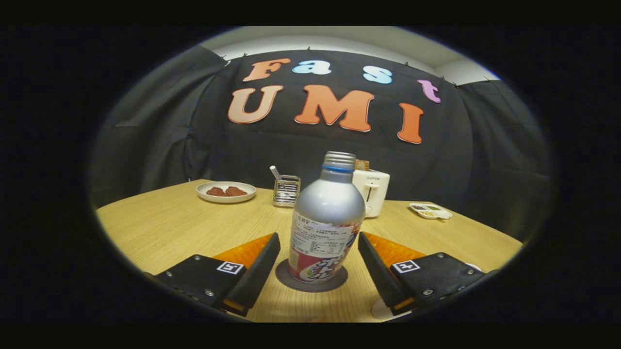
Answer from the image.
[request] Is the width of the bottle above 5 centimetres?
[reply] yes
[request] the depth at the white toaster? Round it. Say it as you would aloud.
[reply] forty-two centimetres
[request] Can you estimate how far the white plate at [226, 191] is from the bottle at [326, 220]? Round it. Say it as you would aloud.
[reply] forty-six centimetres
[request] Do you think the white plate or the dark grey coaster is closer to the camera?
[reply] the dark grey coaster
